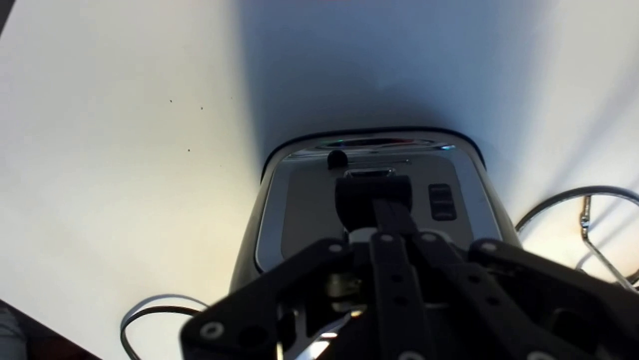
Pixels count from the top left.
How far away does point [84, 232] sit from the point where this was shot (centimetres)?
I'd estimate 36.4 cm.
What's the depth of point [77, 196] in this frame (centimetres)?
I'd estimate 34.5 cm.
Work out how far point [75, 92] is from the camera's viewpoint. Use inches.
It's roughly 11.7 in from the lens.
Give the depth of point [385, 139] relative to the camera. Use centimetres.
Its depth is about 25.9 cm.
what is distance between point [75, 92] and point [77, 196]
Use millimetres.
Around 104 mm, point to point.
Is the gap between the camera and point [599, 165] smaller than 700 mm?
yes
